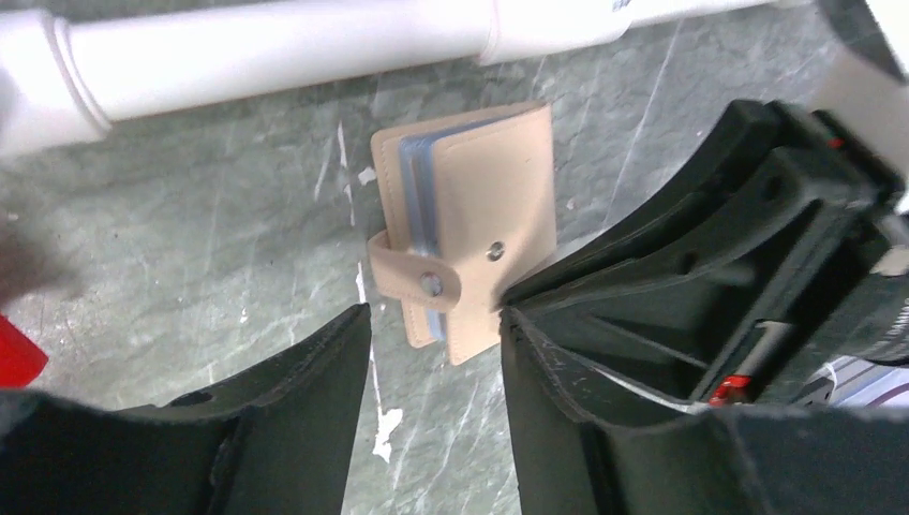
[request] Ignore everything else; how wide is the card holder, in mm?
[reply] 83 mm
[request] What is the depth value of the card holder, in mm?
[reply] 176 mm
